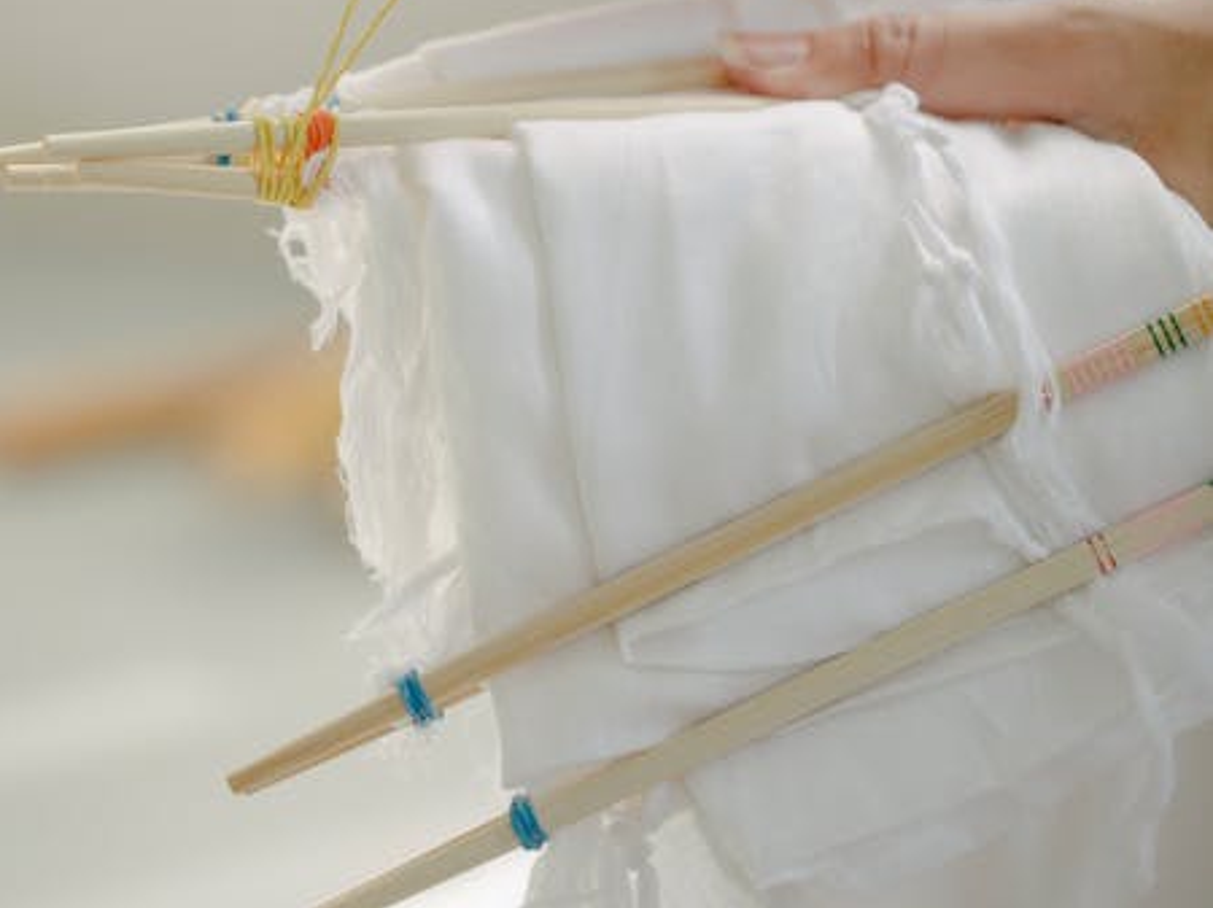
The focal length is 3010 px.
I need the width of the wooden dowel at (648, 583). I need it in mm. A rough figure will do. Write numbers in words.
six millimetres
